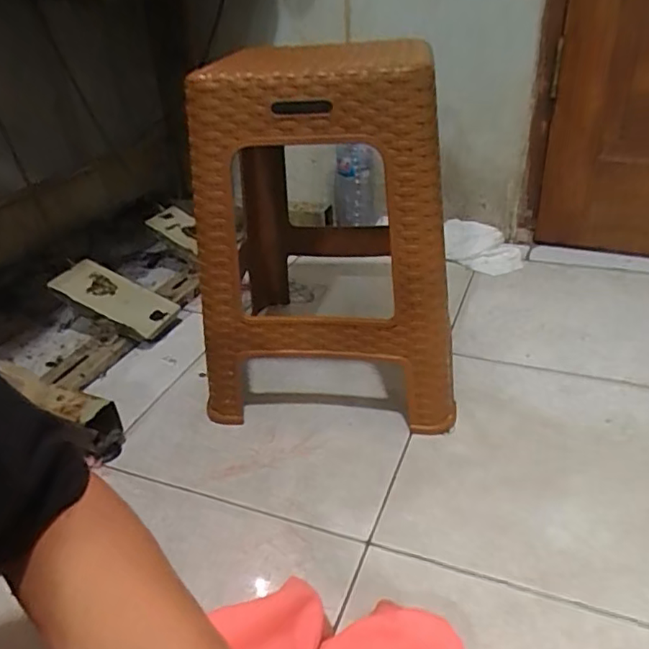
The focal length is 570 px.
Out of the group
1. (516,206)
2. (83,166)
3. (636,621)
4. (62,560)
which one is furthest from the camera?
(516,206)

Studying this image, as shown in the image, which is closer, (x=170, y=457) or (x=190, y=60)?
(x=170, y=457)

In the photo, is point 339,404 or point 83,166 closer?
point 339,404

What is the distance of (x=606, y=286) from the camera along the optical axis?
43.94 inches

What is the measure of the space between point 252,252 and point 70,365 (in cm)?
35.3

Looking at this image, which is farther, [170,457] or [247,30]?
[247,30]

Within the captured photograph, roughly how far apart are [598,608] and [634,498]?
0.164 m

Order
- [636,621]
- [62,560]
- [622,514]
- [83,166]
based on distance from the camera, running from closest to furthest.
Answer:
[62,560], [636,621], [622,514], [83,166]

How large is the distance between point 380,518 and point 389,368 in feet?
0.910

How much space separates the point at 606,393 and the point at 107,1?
44.44 inches

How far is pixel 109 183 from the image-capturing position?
1.116 m

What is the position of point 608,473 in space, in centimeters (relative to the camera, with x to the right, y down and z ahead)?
(35.6, 18.6, 70.8)

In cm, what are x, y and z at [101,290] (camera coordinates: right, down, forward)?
(-39.4, -6.1, 100.0)

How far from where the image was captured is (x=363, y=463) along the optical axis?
734 millimetres

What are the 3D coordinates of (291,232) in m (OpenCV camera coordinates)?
(-0.056, -0.155, 0.954)

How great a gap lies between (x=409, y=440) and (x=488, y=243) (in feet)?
2.026

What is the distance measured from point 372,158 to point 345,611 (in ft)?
2.633

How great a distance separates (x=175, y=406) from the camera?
847mm

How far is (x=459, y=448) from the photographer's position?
0.747 m

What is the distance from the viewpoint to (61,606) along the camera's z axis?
1.055ft

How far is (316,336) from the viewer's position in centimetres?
73.8

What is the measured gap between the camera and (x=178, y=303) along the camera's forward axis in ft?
3.472

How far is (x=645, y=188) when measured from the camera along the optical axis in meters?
1.180
